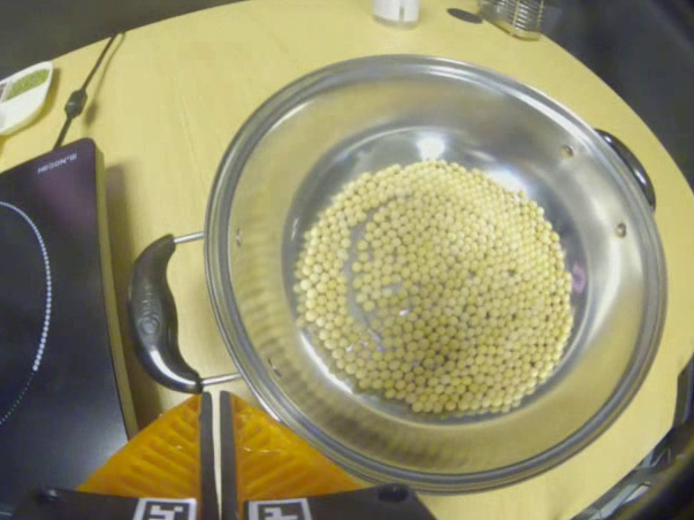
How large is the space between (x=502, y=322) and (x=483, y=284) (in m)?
0.031

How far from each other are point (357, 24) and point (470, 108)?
25.4 cm

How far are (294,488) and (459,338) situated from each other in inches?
6.28

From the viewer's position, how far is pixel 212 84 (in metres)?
0.305

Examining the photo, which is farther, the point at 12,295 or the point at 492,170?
the point at 492,170

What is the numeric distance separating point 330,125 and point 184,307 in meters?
0.162

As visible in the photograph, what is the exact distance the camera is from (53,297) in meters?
0.150

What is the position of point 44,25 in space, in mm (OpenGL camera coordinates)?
(-359, 364, -265)

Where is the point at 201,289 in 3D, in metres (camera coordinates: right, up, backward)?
(-0.091, -0.022, -0.221)

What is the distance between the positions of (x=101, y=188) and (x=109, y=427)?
6.58 inches

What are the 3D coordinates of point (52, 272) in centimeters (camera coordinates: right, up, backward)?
(-15.9, -1.0, -15.5)

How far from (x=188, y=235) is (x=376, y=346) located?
0.147m

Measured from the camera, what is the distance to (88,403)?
132mm

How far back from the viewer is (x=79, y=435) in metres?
0.124

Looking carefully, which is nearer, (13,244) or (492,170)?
(13,244)

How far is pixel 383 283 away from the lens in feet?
0.746

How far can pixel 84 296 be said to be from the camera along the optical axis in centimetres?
15.5

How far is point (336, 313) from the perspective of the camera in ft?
0.706

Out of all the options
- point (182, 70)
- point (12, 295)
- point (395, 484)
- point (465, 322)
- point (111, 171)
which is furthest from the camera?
point (182, 70)

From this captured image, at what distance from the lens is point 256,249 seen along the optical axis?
0.625 ft

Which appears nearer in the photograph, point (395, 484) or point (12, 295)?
point (395, 484)

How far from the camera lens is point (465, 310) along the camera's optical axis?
0.226m

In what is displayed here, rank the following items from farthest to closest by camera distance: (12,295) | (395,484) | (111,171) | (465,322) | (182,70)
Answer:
(182,70) → (111,171) → (465,322) → (12,295) → (395,484)
